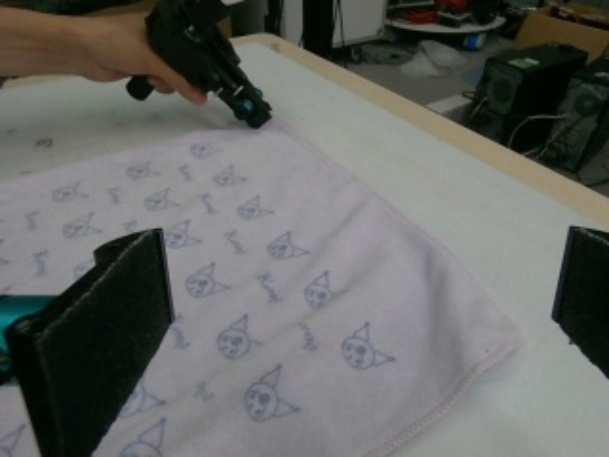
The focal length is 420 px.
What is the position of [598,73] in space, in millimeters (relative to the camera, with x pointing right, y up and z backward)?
(1024, 541, -1395)

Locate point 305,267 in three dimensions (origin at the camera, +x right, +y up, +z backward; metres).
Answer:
(0.001, -0.026, -0.280)

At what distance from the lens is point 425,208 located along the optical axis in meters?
0.33

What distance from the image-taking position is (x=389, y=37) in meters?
2.62

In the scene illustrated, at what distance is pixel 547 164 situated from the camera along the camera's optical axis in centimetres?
152.9

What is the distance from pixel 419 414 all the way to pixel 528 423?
2.11 inches

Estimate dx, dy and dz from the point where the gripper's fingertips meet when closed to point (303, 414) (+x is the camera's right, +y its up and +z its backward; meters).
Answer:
(-0.013, -0.086, -0.094)

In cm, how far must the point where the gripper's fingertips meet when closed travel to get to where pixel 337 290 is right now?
15.6

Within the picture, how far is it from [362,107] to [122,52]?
0.25 meters

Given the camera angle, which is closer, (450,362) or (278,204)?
(450,362)

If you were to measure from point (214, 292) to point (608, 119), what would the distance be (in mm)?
1701

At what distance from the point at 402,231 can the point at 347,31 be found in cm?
240.5

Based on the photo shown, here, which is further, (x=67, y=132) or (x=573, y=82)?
(x=573, y=82)

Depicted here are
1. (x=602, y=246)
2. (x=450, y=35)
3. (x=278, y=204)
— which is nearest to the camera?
(x=602, y=246)

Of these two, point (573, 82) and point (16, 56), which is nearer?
point (16, 56)

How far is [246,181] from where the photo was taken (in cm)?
35.9

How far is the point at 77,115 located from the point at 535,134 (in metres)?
1.58

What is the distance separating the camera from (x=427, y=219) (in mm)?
321

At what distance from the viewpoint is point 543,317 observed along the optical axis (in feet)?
0.81

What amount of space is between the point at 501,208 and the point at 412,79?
2160 mm

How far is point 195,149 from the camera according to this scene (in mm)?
400

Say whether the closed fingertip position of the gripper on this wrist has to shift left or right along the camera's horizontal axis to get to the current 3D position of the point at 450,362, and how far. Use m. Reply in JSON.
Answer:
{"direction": "right", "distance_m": 0.068}

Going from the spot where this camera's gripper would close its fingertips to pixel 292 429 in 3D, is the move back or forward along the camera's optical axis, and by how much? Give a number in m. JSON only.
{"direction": "forward", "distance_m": 0.089}

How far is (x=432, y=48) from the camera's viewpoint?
245.8cm

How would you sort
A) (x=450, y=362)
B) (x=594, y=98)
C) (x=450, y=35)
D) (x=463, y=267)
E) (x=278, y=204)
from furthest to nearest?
(x=450, y=35) > (x=594, y=98) > (x=278, y=204) > (x=463, y=267) > (x=450, y=362)

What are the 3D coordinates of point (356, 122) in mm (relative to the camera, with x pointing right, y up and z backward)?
(57, 115, -450)

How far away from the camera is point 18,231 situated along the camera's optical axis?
1.031 feet
